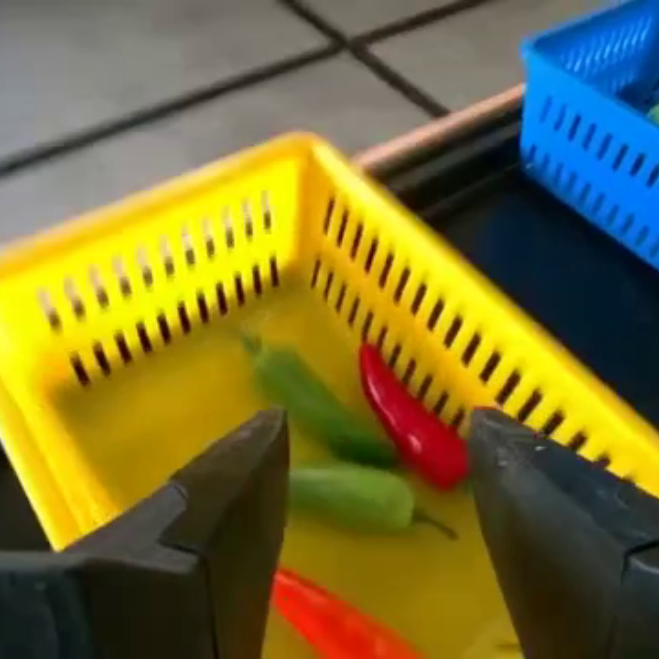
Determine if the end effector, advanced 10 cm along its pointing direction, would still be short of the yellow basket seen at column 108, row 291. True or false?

False.

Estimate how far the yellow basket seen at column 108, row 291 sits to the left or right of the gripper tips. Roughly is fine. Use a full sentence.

Seen from the wrist camera, the yellow basket seen at column 108, row 291 is offset from the fingertips by 7 cm to the left.

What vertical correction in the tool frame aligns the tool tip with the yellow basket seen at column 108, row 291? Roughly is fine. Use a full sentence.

Seen from the wrist camera, the yellow basket seen at column 108, row 291 sits off the gripper axis vertically, at 1 cm up.

